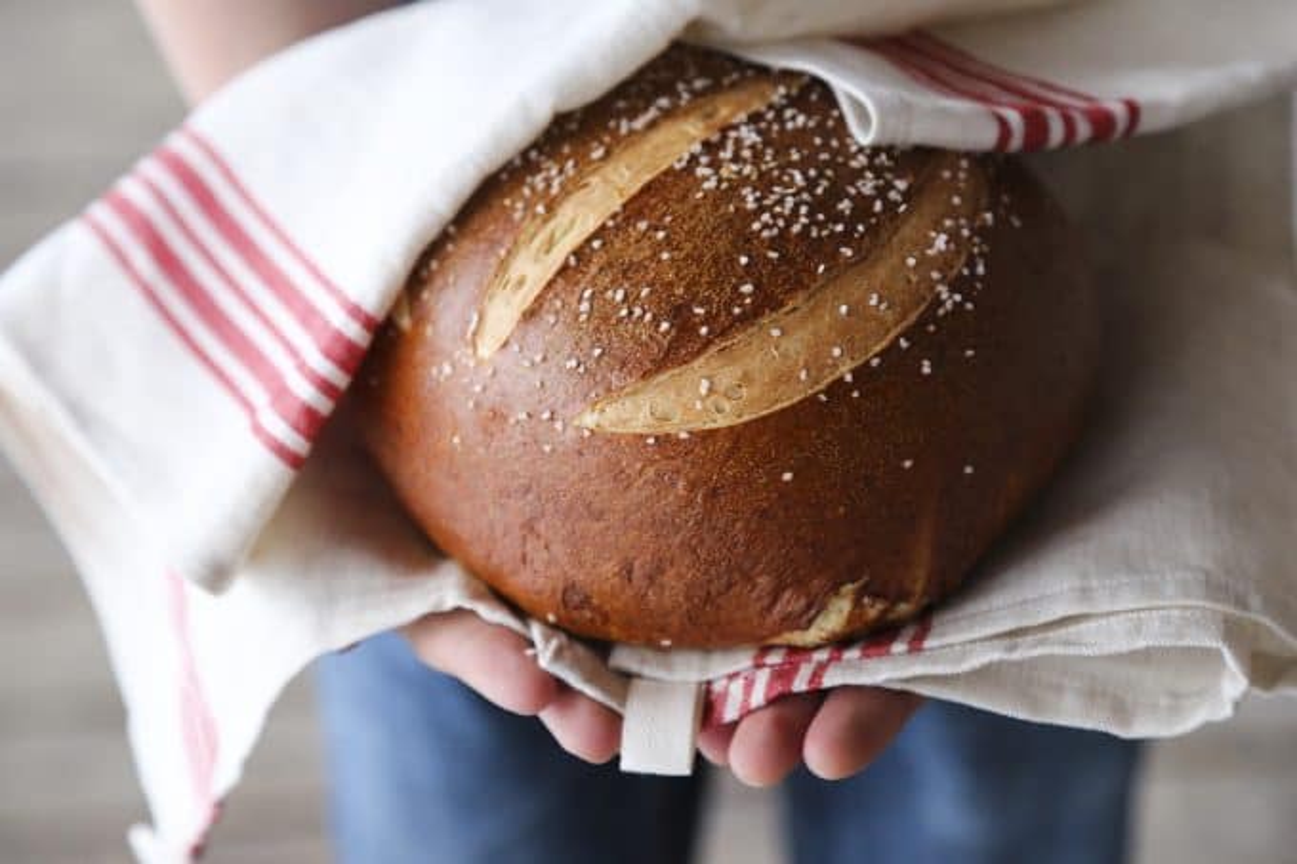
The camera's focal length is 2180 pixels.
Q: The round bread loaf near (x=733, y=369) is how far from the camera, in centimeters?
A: around 59.2 centimeters
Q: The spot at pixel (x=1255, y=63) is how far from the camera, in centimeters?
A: around 65.7 centimeters
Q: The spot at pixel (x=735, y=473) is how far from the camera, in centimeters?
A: around 59.2 centimeters
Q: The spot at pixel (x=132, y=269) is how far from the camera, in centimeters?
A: around 66.6 centimeters
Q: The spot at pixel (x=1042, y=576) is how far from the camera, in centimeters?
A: around 62.1 centimeters
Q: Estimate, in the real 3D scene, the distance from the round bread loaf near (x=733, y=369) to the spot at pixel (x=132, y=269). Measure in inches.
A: around 7.8 inches
